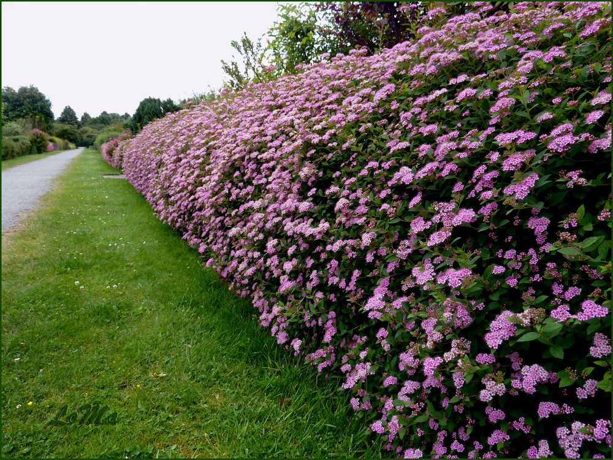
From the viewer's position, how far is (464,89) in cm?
211

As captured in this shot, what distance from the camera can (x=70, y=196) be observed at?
30.0 feet

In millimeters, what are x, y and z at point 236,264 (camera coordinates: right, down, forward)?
(-675, 333, 3318)

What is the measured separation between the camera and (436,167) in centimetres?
193

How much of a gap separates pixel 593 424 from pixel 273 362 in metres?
2.07

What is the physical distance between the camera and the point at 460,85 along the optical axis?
7.47 feet

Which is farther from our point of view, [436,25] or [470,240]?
[436,25]

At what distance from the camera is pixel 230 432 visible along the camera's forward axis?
7.34ft

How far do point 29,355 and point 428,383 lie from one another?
326cm

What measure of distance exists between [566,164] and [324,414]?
79.5 inches

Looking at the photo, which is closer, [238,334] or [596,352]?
[596,352]

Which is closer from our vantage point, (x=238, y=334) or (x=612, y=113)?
(x=612, y=113)

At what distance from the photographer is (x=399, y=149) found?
2238mm

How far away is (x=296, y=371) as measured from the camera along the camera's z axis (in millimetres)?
2639

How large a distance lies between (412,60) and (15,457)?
148 inches

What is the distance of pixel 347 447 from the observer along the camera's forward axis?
2.10 metres

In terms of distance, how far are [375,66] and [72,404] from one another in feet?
11.2

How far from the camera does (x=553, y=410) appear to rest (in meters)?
1.35

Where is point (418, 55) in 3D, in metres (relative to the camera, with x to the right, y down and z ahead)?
(0.86, -1.33, 2.62)

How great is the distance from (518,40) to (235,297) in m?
3.32

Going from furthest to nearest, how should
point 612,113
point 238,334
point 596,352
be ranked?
point 238,334 → point 612,113 → point 596,352

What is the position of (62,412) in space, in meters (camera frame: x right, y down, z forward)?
(-1.66, 1.24, 2.35)

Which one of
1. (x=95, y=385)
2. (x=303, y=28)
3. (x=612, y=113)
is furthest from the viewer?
(x=303, y=28)
